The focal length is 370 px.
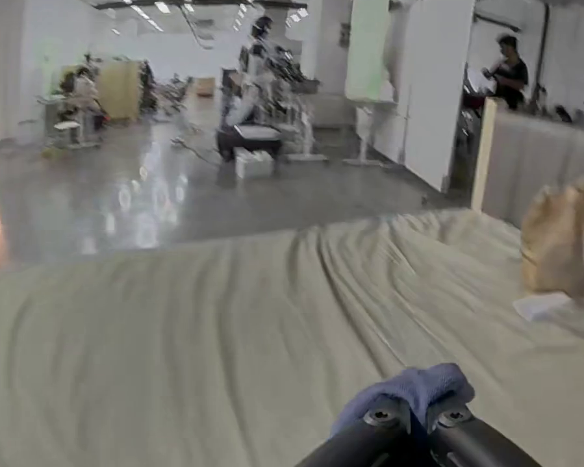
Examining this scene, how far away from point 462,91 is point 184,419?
2724 millimetres

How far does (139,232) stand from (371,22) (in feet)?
10.440

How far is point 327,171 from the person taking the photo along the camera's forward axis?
12.100 ft

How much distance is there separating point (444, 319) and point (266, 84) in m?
3.758

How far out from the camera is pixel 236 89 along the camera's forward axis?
409.0 centimetres

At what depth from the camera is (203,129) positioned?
5.648m

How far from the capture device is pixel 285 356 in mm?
559

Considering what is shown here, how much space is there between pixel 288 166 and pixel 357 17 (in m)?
2.066

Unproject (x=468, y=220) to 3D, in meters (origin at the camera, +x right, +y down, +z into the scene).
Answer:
(0.542, -0.041, 1.051)

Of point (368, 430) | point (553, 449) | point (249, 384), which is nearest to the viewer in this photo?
point (368, 430)

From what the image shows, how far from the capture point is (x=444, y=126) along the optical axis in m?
2.693

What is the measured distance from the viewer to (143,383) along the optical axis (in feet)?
1.665

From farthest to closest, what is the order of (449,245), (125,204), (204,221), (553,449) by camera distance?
1. (125,204)
2. (204,221)
3. (449,245)
4. (553,449)

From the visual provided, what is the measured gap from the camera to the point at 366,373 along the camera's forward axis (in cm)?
51.2

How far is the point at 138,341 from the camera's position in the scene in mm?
597

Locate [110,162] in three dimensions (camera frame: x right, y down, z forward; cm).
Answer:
(-229.7, -83.4, 430.4)

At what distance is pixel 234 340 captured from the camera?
0.598m

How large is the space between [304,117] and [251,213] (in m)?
2.081

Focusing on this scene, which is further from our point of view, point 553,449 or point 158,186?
point 158,186

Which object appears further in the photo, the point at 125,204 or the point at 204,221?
the point at 125,204

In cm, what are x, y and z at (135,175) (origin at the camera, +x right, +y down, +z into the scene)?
(-167.5, -58.4, 374.7)

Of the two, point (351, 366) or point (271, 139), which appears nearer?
point (351, 366)

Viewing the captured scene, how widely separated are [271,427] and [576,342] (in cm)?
53.0
